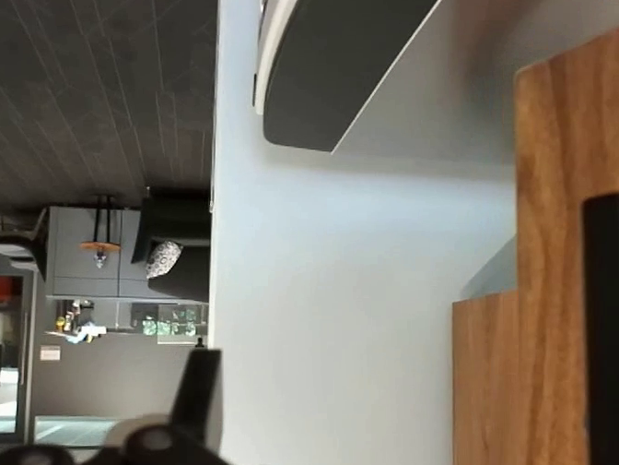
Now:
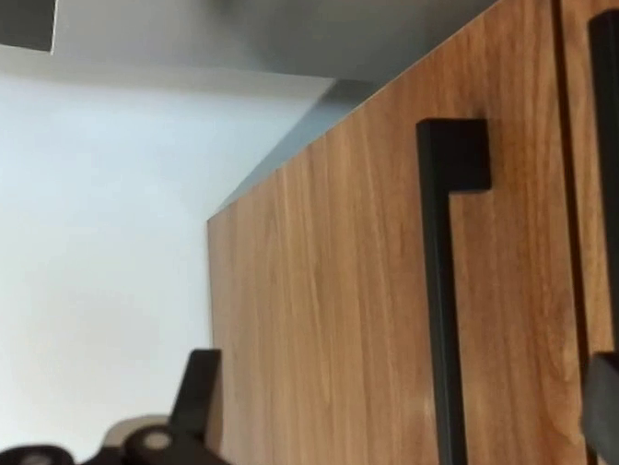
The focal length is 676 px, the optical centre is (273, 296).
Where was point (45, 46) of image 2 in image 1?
[329, 148]
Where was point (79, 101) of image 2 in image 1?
[338, 187]
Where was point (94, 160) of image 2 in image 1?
[348, 241]
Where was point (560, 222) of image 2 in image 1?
out of view
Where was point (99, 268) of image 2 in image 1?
[348, 343]
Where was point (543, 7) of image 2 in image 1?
out of view
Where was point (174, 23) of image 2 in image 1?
[455, 130]
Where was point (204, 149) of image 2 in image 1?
[451, 232]
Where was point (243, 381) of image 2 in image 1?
out of view
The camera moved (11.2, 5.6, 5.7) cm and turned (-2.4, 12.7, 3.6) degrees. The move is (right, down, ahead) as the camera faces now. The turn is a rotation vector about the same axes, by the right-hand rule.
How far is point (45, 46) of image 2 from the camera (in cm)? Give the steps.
Match in image 1: (329, 148)
Lens distortion: small
With the camera's turn undone = (329, 148) rotated by (2.4, -12.7, -3.6) degrees = (168, 118)
Disparity in x = 168 - 45 = 123 px
Pixels from centre = 168 - 273 = -105 px
Depth = (focal length × move right - pixels from centre × move ahead) / disparity = (676 × 11.2 - (-105) × 5.7) / 123 = (7571.2 - (-598.5)) / 123 = 8169.7 / 123 = 66.4 cm
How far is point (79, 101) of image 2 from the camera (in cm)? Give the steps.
Match in image 1: (338, 187)
Lens distortion: small
With the camera's turn undone = (338, 187) rotated by (2.4, -12.7, -3.6) degrees = (180, 158)
Disparity in x = 180 - 79 = 101 px
Pixels from centre = 180 - 273 = -93 px
Depth = (focal length × move right - pixels from centre × move ahead) / disparity = (676 × 11.2 - (-93) × 5.7) / 101 = (7571.2 - (-530.1)) / 101 = 8101.3 / 101 = 80.2 cm
